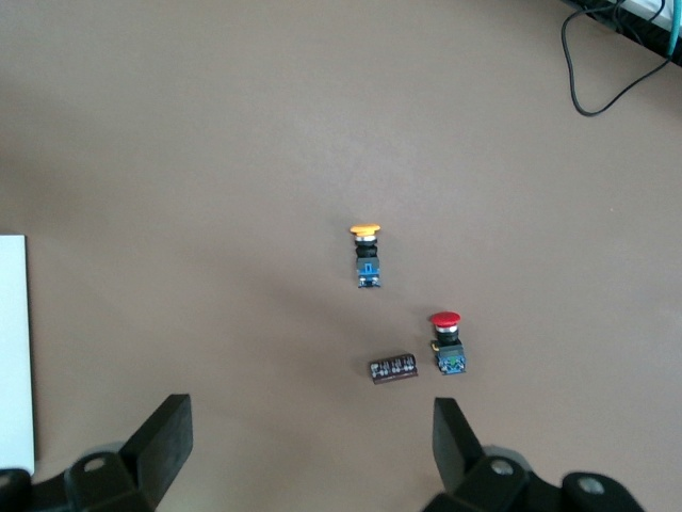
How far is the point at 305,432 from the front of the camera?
0.589 meters

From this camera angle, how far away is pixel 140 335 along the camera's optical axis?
58.3 centimetres

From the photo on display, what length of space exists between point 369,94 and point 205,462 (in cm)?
56.8

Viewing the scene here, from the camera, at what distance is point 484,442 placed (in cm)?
58.3

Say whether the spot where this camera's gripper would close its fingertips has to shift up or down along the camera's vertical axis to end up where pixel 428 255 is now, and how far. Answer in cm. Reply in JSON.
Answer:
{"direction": "up", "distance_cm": 6.3}

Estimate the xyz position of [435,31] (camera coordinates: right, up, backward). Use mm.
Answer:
(119, 294, -532)

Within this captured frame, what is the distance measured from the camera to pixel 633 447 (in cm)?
57.6

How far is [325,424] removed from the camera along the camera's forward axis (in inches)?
23.11

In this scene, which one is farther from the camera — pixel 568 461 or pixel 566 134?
pixel 568 461

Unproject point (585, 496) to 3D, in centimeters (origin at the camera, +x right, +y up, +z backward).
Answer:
(5.5, -5.4, -9.3)

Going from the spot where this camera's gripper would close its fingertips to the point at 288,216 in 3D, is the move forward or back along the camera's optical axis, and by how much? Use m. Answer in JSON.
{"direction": "forward", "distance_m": 0.397}

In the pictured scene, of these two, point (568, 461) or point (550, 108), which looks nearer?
point (550, 108)

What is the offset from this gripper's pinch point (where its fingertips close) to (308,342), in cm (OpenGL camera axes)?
(-3.8, -5.9, -41.3)

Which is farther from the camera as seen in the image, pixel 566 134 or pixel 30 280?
pixel 30 280

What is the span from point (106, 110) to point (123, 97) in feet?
0.097

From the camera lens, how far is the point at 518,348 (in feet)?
1.865

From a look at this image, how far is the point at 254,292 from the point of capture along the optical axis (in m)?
0.572

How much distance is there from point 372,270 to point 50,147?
0.472 metres

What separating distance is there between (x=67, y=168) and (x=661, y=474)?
3.064 ft

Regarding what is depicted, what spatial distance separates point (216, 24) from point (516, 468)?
1.984 feet

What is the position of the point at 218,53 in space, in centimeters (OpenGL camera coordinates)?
(-16.5, 27.0, -54.3)

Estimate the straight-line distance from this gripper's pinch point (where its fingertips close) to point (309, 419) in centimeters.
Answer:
45.8

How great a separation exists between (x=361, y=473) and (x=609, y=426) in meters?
0.355

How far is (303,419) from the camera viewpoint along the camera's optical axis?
587 millimetres

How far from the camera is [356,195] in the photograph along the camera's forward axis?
1.821ft
